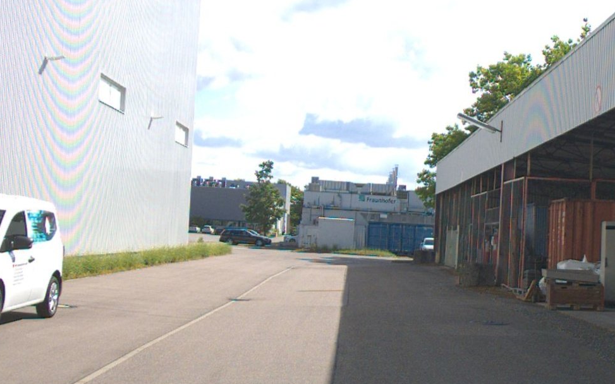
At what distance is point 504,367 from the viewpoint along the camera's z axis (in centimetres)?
1209

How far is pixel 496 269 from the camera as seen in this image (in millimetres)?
32472

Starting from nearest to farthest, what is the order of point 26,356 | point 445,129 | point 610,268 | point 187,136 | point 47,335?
1. point 26,356
2. point 47,335
3. point 610,268
4. point 187,136
5. point 445,129

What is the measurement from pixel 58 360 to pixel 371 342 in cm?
467

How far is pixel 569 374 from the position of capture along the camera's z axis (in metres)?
11.5

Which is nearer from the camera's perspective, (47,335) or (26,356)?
(26,356)

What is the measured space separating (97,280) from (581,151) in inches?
729

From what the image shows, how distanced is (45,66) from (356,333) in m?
19.0

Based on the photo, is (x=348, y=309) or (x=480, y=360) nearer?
(x=480, y=360)

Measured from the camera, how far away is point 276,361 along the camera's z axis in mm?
12351

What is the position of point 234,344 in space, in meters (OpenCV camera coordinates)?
(-1.00, 2.01, 14.20)

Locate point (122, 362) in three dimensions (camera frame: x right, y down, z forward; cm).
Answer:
(-217, 192, 1224)

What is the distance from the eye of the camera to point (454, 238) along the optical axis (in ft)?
166

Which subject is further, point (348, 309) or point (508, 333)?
point (348, 309)

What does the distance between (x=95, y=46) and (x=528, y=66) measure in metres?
38.7

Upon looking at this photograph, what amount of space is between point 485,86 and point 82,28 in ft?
130

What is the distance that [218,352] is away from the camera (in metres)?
13.2

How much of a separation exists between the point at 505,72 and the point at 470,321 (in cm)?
4914

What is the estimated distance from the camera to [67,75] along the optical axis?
1341 inches

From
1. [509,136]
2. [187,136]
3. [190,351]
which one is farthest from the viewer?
[187,136]

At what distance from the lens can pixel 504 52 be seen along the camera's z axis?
69558 millimetres

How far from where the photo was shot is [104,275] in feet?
95.9

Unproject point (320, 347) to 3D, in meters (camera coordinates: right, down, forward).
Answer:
(0.18, 2.01, 13.85)
